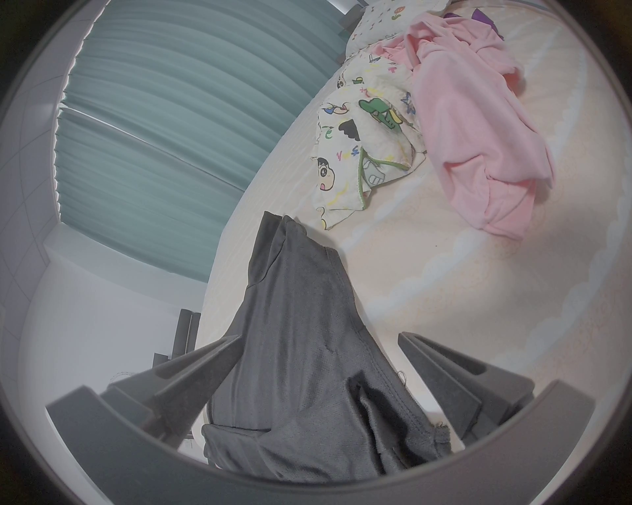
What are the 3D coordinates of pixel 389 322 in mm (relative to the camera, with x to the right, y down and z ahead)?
(55, 52, 116)

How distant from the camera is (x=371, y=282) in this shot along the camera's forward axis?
0.462ft

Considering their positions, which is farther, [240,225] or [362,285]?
[240,225]

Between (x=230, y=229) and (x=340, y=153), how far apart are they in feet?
3.04

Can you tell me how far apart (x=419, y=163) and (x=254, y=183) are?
95.0 centimetres

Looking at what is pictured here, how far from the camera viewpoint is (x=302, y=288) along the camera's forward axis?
7.45 inches

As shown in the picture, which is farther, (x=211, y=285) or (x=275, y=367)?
(x=211, y=285)

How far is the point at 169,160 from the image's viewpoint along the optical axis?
1107mm

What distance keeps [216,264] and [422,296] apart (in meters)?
1.06

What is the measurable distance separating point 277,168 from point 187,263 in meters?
2.21

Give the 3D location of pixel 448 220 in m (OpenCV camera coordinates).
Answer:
(0.099, -0.024, 0.107)

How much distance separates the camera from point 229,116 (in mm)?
1021

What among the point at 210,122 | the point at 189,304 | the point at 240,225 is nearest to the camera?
the point at 240,225

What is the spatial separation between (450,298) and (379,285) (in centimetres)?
5.6

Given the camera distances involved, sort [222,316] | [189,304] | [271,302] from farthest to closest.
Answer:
[189,304], [222,316], [271,302]

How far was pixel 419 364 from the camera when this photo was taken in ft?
0.21

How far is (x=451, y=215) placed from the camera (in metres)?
0.10

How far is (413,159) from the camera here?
0.466 feet

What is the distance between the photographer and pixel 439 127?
82 millimetres

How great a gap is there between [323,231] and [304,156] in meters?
0.28

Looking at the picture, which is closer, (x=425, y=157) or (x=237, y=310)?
(x=425, y=157)

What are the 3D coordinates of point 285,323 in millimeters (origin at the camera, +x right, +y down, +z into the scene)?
(-36, 87, 198)

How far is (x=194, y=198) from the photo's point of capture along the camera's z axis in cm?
144.2
